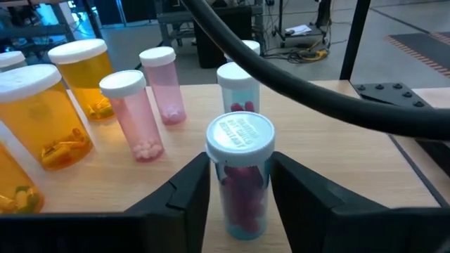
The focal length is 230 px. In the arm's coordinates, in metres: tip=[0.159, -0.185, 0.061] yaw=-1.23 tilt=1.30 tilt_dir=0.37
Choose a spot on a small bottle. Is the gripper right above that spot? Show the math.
Small bottle: pixel (240, 176)
Spot straight below the gripper: (246, 164)
Offset right in the picture ≈ -0.003 m
Offset up in the picture ≈ -0.017 m
Picture right, in the arm's axes = (cos(yaw), sin(yaw)) = (cos(-1.23), sin(-1.23)) = (0.334, -0.942)
Picture up, in the arm's axes = (-sin(yaw), cos(yaw)) = (0.942, 0.334)
Move = offset right * picture right + offset up * picture up = -0.003 * (0.334, -0.942) + (-0.017) * (0.942, 0.334) = (-0.017, -0.003) m
Goal = tip + move = (0.159, -0.185) + (-0.017, -0.003) = (0.142, -0.188) m
Length of the move = sqrt((-0.017)^2 + (-0.003)^2) = 0.017 m
Lined up (within 0.02 m)? 0.017 < 0.02, so yes
